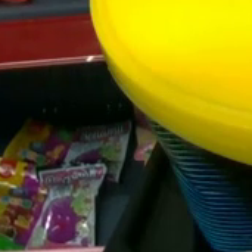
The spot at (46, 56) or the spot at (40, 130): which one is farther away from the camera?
the spot at (40, 130)

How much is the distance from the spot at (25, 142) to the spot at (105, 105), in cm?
15.0 cm

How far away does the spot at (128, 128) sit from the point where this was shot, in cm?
86.5 cm

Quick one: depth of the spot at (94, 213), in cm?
75.4 cm

